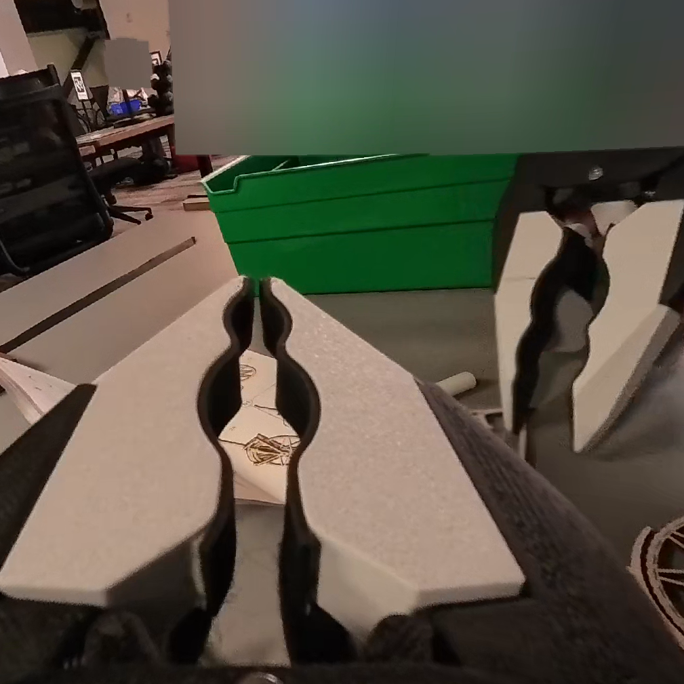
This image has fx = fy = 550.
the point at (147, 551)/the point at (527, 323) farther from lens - The point at (527, 323)
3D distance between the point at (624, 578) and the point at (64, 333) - 468 mm
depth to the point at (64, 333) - 446 mm
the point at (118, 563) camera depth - 63 mm
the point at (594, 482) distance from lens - 231 mm
